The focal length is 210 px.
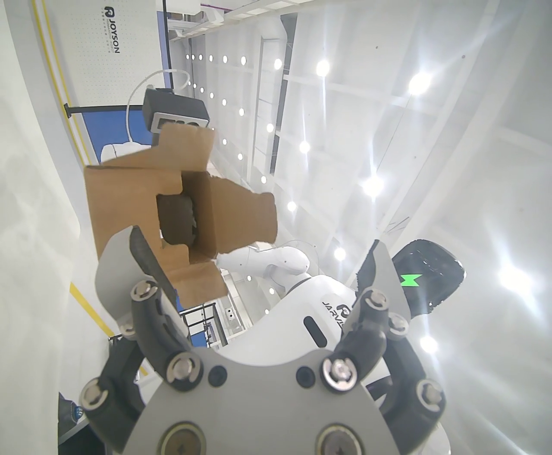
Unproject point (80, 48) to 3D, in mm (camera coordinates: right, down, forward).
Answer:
(-1789, -1792, 1787)

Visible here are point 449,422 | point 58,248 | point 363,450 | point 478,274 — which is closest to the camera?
point 363,450

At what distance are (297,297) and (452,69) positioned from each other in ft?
14.37

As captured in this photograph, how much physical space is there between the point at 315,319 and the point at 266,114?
6419 millimetres

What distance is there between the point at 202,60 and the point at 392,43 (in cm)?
600.9

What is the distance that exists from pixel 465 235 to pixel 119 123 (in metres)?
5.08

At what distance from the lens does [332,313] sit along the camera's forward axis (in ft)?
1.44

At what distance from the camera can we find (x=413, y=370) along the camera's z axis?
68mm

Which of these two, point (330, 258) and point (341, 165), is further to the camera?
point (330, 258)

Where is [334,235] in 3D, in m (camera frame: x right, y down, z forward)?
(1.755, 0.088, 5.113)

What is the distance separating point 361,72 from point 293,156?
2.33 metres

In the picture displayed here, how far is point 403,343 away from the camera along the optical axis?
0.07 metres

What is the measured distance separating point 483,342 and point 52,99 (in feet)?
20.84

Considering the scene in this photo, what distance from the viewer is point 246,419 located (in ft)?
0.15

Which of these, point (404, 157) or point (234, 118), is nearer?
point (404, 157)

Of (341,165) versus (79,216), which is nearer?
(79,216)

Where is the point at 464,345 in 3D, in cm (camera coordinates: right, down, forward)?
(326.0, 185.7, 308.3)

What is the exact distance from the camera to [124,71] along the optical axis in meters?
2.07

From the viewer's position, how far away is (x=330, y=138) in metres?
4.61

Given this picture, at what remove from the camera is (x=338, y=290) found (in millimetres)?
508

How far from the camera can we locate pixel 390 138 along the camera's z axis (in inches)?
146.71

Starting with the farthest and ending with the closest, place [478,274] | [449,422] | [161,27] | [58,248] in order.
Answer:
[449,422] → [478,274] → [161,27] → [58,248]

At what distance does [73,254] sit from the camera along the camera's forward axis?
1.497ft
